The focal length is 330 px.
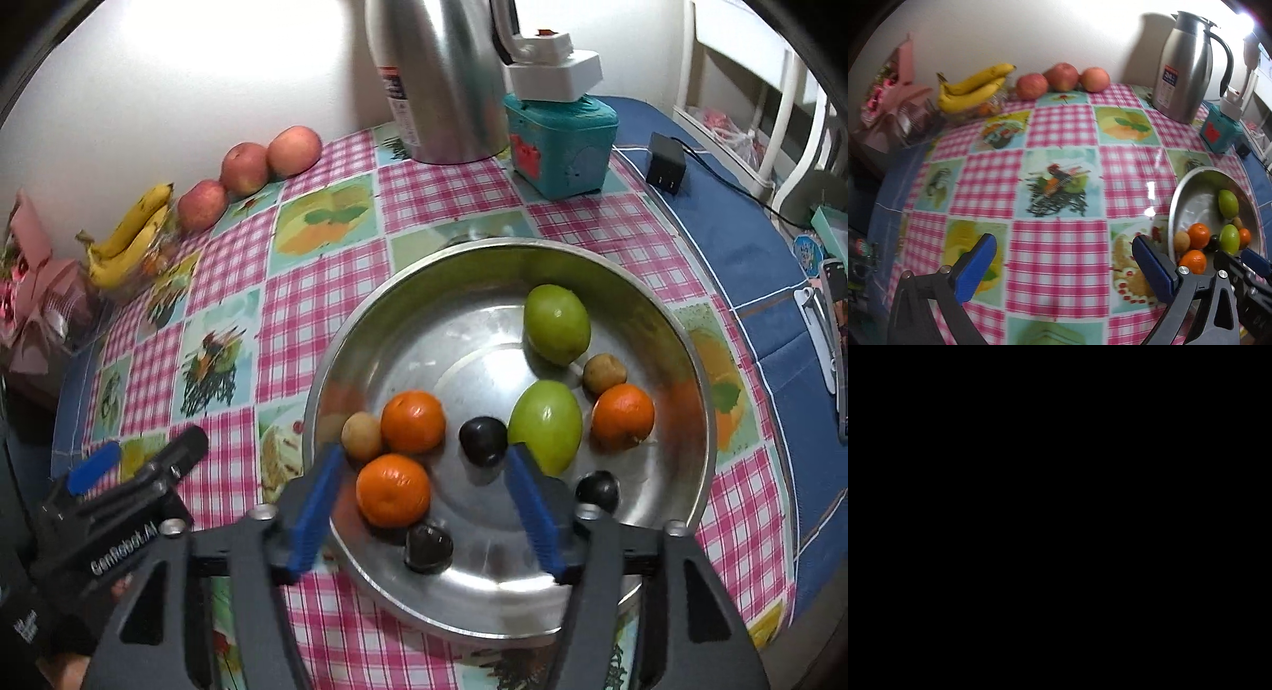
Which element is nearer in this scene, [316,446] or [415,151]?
[316,446]

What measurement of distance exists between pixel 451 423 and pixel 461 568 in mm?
88

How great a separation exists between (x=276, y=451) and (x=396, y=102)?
33.0 centimetres

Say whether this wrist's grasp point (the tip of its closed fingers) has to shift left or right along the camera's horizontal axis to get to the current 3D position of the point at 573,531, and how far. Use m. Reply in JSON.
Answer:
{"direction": "right", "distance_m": 0.037}

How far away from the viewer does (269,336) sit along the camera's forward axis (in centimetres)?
25.2

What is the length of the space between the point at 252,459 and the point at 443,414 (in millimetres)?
151

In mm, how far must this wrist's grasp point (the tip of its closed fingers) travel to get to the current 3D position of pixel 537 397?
65

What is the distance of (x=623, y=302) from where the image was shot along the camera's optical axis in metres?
0.173

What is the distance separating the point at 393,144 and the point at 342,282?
0.227 meters

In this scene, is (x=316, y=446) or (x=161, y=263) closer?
(x=316, y=446)

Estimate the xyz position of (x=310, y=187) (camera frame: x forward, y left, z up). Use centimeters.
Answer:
(33.1, 13.4, 21.3)

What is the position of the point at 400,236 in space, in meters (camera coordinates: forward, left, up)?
(0.261, 0.019, 0.110)

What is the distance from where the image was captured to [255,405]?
0.229 metres

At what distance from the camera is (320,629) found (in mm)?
153

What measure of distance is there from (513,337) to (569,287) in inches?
2.02

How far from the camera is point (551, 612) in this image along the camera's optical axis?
0.121 metres

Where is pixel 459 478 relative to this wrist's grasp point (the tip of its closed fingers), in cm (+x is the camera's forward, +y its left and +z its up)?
(5.1, -2.0, -2.8)

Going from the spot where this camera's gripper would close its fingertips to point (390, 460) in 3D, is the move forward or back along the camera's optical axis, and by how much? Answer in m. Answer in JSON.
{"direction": "forward", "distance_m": 0.035}

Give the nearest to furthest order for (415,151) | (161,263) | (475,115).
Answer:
(475,115), (415,151), (161,263)

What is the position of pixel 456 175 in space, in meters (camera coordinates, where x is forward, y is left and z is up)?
(0.282, -0.033, 0.187)

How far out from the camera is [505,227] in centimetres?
24.3

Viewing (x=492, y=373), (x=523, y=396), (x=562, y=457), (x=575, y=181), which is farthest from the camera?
(x=575, y=181)

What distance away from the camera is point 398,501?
0.152 metres

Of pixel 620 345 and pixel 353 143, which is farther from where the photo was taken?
pixel 353 143

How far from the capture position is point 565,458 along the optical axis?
0.467 feet

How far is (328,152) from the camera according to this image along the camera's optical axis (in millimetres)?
365
